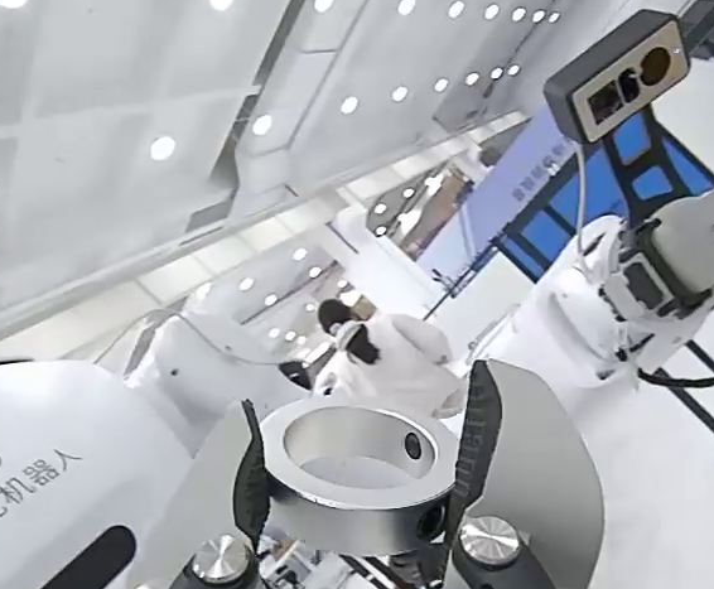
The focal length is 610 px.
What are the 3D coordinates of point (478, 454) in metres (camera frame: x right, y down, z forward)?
(0.020, 0.029, 0.104)

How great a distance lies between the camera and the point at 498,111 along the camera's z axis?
652.0 centimetres

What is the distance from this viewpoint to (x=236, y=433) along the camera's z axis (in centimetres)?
11.5

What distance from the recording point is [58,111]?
3.94 metres

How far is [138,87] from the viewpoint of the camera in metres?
4.26

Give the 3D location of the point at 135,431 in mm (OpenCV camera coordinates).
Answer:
(-141, 87, 376)

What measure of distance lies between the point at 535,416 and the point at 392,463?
4.5 centimetres

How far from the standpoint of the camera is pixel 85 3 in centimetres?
364.6

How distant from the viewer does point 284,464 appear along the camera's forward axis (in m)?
0.12

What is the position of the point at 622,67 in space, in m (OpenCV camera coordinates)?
(0.133, -0.114, 0.328)

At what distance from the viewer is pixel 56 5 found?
3520 mm

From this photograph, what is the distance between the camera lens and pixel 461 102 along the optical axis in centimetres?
654.2

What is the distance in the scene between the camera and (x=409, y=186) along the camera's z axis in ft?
20.84
